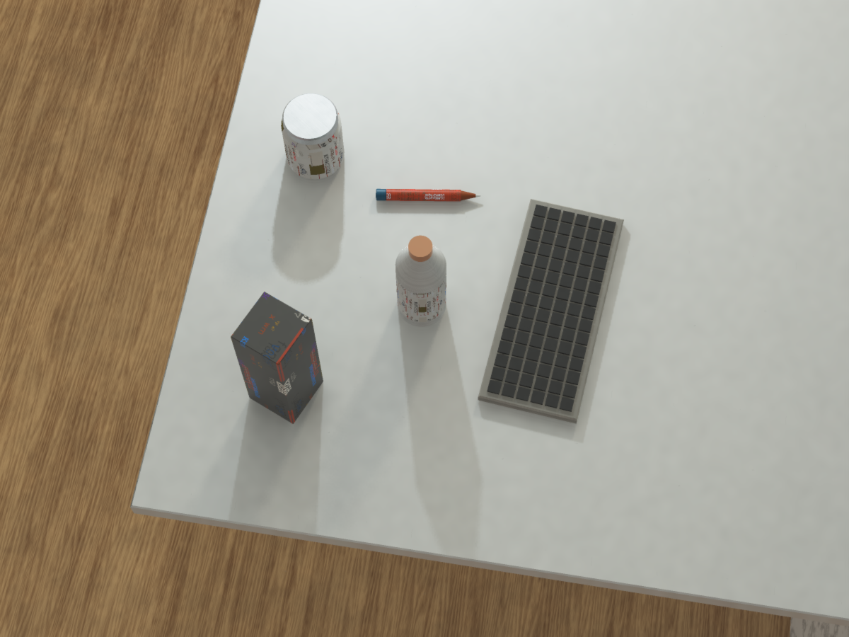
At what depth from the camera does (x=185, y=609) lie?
2660 mm

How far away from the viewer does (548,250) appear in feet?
6.520

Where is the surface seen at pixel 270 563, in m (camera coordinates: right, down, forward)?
(-0.279, 0.445, 2.694)

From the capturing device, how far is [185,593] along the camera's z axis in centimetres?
267.2

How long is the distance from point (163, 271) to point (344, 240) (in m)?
1.014

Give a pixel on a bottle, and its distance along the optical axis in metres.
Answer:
(421, 282), 1.850 metres

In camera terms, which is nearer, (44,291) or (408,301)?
(408,301)

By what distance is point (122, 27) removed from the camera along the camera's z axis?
319.1cm

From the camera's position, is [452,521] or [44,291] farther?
[44,291]

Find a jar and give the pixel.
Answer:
(313, 136)

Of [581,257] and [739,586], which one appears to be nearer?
[739,586]

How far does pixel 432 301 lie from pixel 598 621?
3.222ft

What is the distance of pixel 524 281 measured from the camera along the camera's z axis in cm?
196.9

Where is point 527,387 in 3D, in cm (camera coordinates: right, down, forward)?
(13.2, 8.9, 190.8)

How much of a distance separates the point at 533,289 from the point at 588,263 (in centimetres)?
8.4

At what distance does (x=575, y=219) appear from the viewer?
6.597 feet

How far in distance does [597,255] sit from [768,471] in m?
0.362

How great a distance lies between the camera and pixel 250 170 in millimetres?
2062

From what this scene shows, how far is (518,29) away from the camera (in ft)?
7.081
